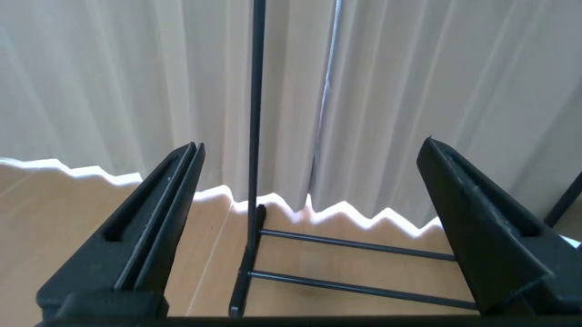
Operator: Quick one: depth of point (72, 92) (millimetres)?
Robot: about 963mm
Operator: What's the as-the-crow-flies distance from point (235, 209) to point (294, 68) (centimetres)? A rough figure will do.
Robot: about 54cm
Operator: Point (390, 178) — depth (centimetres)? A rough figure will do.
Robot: about 96cm
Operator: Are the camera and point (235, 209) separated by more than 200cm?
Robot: no
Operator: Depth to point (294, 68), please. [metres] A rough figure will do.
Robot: about 0.83m
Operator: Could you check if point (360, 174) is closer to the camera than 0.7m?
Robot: no
